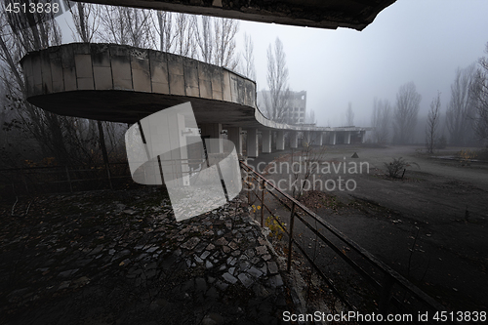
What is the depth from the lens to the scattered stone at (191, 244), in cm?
328.7
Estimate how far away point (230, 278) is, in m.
2.467
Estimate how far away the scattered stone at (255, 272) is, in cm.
257.2
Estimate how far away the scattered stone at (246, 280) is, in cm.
244.3
